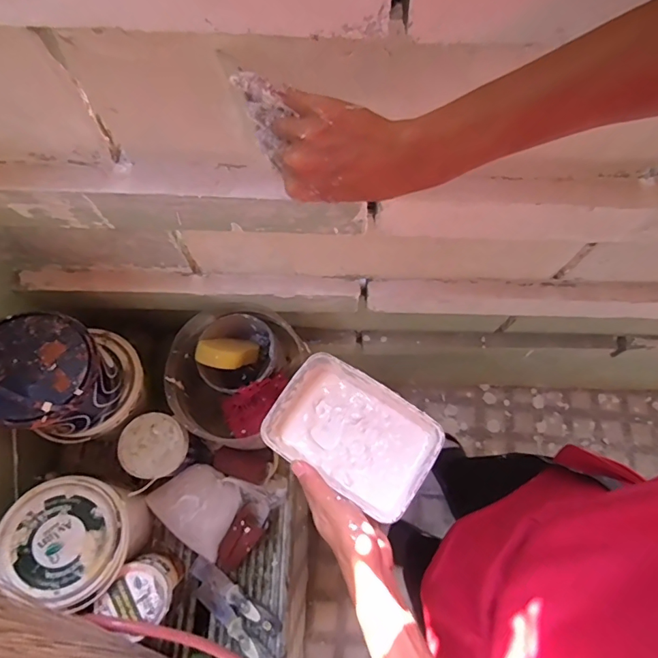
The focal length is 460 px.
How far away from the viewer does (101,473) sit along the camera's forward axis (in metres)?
0.99

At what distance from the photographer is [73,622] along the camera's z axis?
27.22 inches

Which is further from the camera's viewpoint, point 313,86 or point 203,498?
point 203,498

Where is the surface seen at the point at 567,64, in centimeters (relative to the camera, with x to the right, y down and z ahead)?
(15.4, -17.1, 27.7)

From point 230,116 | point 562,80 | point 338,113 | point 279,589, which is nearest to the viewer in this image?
point 562,80

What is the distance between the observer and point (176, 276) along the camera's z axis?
81.1 centimetres

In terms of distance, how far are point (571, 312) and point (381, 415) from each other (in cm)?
50.7

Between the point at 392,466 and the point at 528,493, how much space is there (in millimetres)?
162

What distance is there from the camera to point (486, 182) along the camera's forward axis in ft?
1.72

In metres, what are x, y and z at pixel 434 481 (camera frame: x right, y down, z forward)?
(0.342, 0.491, 1.480)

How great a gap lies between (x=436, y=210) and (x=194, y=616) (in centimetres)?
85.0

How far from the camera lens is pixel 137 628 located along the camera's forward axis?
751mm

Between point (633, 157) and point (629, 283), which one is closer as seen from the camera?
point (633, 157)

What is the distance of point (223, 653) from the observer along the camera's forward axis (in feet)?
2.61

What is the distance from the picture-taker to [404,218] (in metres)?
0.57

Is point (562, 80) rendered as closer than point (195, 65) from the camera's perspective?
Yes

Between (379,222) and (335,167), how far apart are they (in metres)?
0.24

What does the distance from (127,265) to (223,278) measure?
15.4cm

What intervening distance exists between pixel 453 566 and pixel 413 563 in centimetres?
89.6

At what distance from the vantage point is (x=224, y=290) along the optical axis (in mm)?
815

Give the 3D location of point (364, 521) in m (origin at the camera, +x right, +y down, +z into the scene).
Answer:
(0.035, 0.181, 0.439)

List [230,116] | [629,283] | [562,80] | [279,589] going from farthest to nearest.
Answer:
[279,589], [629,283], [230,116], [562,80]

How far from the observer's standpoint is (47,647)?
0.65 metres
